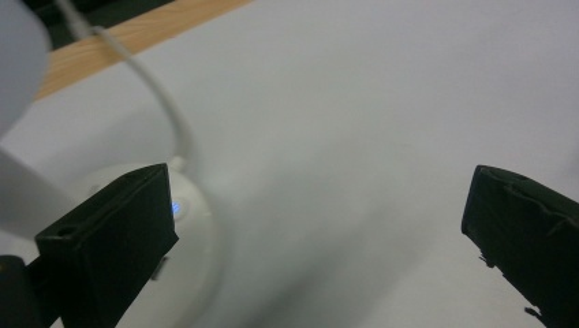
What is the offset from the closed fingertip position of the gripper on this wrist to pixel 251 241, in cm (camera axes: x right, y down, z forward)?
(-3.5, 4.4, 8.4)

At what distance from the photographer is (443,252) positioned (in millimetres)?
193

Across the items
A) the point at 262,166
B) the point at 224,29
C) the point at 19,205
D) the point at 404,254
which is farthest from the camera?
the point at 224,29

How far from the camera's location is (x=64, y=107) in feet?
0.864

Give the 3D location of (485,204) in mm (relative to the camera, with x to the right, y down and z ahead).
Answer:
(53, 11, 79)

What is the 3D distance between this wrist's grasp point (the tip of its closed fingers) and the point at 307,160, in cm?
11.7

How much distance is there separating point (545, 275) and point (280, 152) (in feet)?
0.607

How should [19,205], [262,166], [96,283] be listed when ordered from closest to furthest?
[96,283] < [19,205] < [262,166]

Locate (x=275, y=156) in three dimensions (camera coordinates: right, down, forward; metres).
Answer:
(-0.011, -0.006, 0.233)

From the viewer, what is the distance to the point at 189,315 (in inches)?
6.15

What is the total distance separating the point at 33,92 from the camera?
2.84 inches

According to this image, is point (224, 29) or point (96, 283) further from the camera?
point (224, 29)

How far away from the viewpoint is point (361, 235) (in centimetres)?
19.9

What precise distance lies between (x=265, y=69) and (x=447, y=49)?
0.184 meters

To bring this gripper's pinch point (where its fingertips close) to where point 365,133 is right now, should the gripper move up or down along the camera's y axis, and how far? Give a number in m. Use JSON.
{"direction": "up", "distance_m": 0.033}

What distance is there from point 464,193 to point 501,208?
0.159 meters

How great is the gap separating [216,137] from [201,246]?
10.3cm

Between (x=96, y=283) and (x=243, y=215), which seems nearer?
(x=96, y=283)

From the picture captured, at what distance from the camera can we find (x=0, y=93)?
0.212 ft

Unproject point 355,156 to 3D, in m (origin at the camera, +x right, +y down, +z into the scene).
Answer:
(0.052, -0.006, 0.232)

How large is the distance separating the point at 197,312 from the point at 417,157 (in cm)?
18.7

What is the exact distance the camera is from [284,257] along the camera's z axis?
0.192 meters

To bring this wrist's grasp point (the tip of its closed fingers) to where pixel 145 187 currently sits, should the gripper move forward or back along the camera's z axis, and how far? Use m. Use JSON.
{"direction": "back", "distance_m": 0.038}

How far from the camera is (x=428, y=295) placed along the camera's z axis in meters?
0.179

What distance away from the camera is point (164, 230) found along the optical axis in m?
0.083

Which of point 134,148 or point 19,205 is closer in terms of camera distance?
point 19,205

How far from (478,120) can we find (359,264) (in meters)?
0.164
